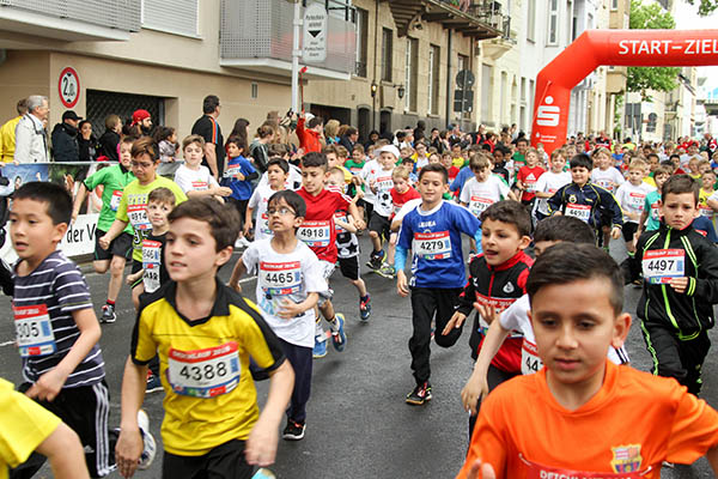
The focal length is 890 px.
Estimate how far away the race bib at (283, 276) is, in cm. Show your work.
Opposite edges: (259, 275), (301, 275)
True size ≈ 27.4 cm
Size in pixels = 301 − 259 = 42 px
Distance from the camera = focal length × true size / size in pixels = 890 × 27.4 / 42 = 580.6 cm
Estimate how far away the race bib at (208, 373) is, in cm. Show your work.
Opposite edges: (166, 369), (241, 369)
True size ≈ 29.3 cm
Size in pixels = 241 − 166 = 75 px
Distance from the camera = focal length × true size / size in pixels = 890 × 29.3 / 75 = 347.7 cm
